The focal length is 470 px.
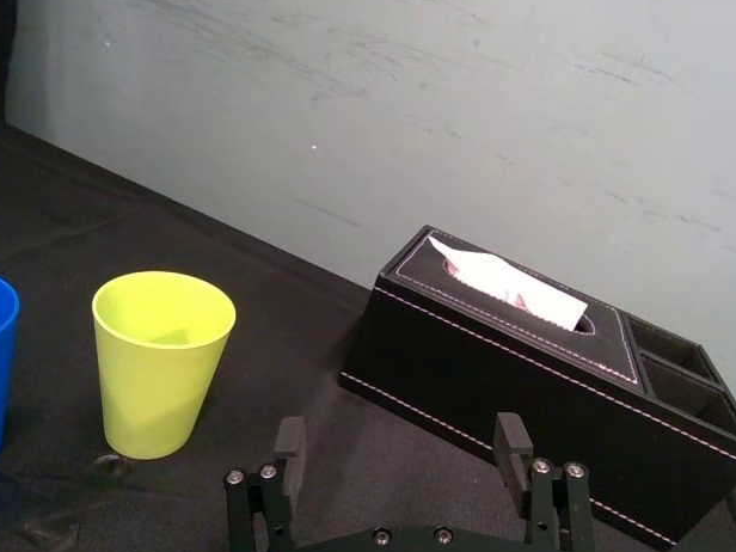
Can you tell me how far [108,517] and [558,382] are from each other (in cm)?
24.7

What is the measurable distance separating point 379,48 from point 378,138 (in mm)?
118

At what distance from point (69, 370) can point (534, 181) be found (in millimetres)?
564

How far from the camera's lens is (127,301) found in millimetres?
236

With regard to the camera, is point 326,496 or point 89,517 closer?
point 89,517

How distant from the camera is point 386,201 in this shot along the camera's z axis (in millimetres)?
708

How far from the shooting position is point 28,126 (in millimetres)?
889

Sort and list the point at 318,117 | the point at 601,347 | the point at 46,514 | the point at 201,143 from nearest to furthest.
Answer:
the point at 46,514, the point at 601,347, the point at 318,117, the point at 201,143

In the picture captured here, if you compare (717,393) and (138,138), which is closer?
(717,393)

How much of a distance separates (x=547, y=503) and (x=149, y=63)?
850mm

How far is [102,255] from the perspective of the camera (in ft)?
1.258

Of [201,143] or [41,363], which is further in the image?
[201,143]

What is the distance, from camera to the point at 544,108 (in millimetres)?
596

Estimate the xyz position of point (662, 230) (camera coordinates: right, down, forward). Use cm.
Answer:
(38.0, -5.9, 60.0)

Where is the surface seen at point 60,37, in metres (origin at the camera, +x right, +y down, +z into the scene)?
(-0.523, -0.406, 0.799)

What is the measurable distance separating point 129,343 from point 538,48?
58.0cm

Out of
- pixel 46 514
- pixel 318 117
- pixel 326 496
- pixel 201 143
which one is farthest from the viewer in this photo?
pixel 201 143

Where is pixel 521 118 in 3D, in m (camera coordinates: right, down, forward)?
(0.199, -0.204, 0.609)

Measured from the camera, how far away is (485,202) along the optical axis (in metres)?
0.661

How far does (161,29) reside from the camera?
2.406ft

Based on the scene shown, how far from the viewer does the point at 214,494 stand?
0.239m

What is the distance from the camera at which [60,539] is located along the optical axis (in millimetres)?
199

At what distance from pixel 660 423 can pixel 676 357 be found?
0.417 feet
